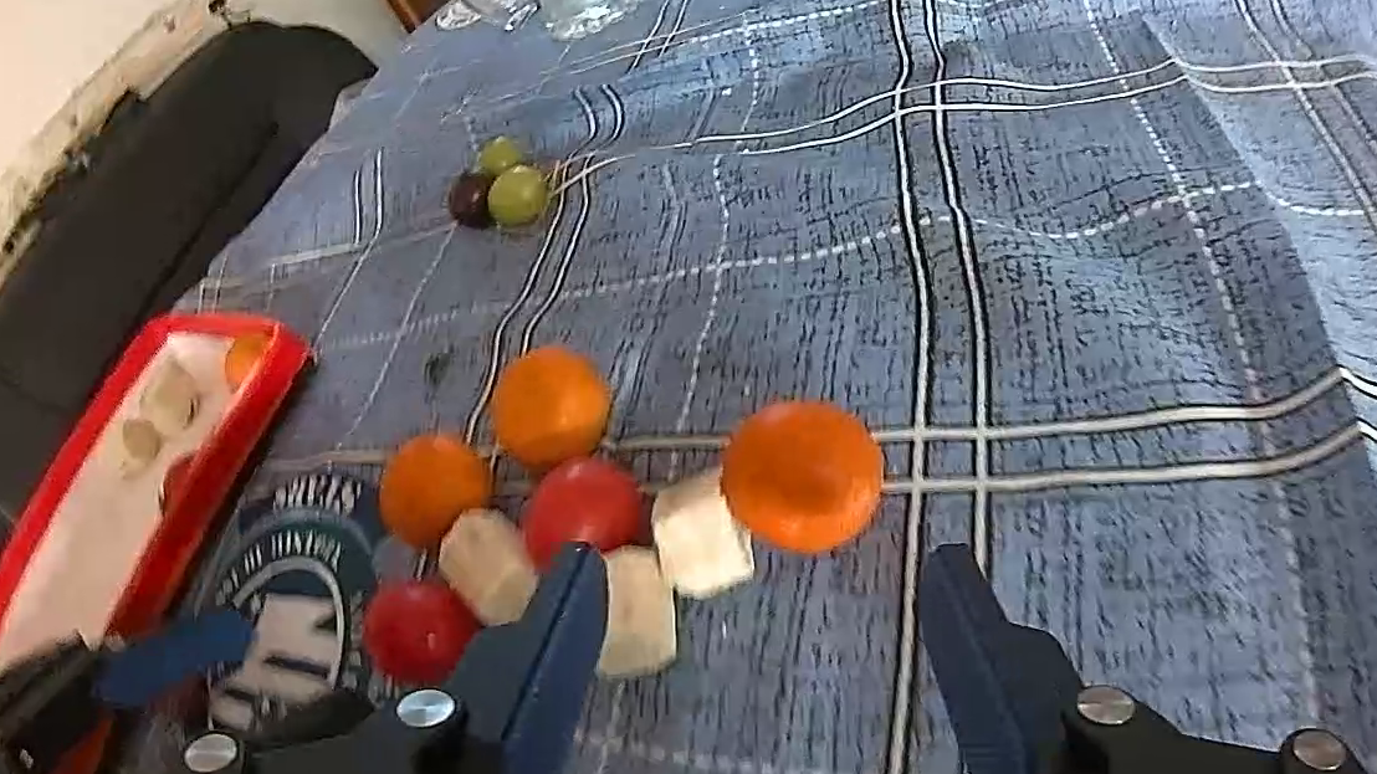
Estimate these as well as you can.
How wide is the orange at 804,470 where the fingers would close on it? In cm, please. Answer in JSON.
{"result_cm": 3.5}
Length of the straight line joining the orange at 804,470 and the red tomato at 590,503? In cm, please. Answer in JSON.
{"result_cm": 5.5}
